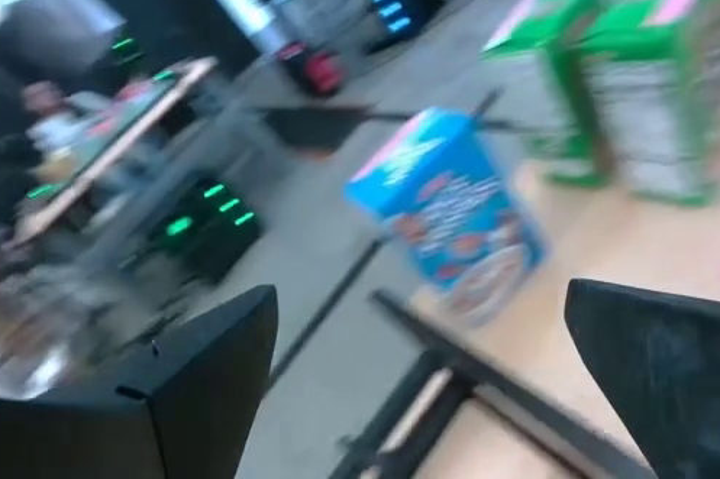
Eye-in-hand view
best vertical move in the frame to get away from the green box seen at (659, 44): down
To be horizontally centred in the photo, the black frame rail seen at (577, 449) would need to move left.
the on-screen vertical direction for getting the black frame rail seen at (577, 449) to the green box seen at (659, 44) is up
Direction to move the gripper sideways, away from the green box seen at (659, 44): left.
